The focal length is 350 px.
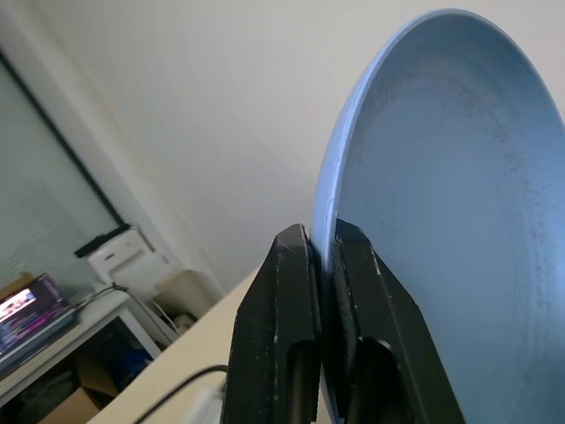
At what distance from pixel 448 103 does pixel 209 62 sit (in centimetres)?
82.1

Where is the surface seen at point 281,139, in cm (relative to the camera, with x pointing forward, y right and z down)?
(86.0, 0.8, -17.9)

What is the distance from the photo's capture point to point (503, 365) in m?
0.16

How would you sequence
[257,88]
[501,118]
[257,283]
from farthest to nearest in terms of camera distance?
[257,88], [501,118], [257,283]

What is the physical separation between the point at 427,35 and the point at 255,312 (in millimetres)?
118

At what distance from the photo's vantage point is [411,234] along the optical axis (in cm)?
13.5

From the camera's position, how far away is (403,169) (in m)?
0.14

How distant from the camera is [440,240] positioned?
0.15 metres

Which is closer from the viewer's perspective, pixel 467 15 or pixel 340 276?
pixel 340 276

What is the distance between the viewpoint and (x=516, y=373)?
15.9cm

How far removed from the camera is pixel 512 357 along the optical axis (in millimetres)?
162

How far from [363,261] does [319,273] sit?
10 millimetres

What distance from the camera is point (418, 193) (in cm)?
14.0

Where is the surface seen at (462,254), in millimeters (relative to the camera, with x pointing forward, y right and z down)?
(158, 84, 20)

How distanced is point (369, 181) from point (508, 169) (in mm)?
107

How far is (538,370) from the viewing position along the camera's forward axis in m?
0.16

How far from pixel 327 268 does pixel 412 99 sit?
3.71 inches

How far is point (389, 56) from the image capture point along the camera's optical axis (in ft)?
0.36

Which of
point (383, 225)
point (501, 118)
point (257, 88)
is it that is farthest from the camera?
point (257, 88)

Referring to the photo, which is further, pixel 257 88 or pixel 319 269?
pixel 257 88

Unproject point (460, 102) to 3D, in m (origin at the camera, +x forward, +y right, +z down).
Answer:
(0.159, 0.084, -0.050)

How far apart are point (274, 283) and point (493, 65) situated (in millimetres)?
161
